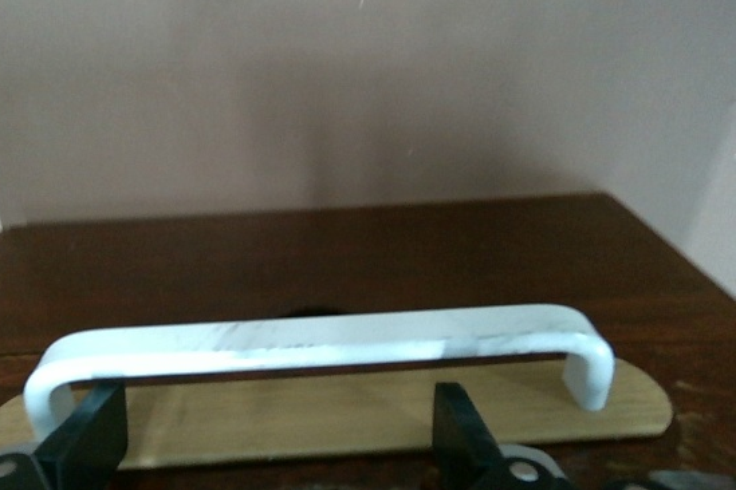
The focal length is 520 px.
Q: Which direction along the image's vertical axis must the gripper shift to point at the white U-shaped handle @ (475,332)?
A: up
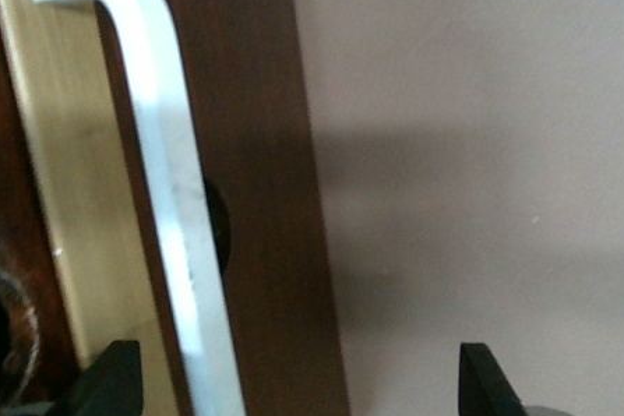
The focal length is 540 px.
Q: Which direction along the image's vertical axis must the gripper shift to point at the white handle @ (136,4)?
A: up
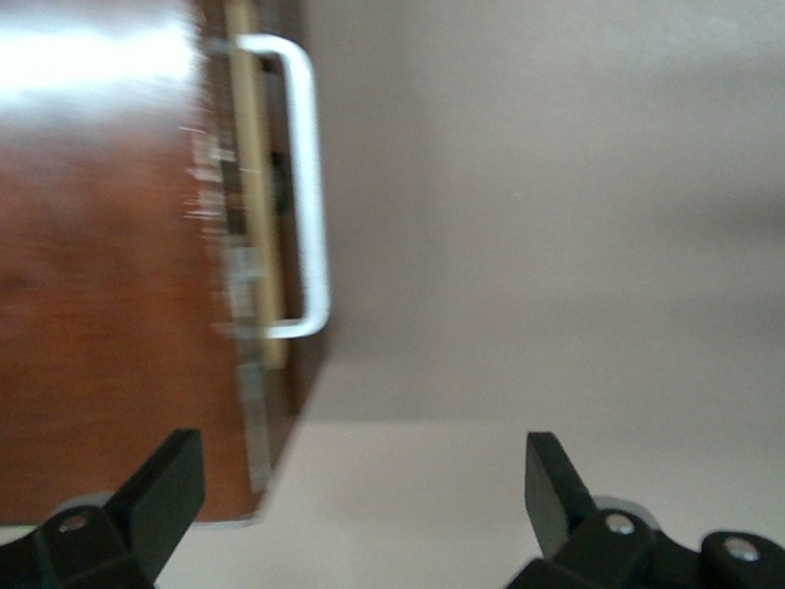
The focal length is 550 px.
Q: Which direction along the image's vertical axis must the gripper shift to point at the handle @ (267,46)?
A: up
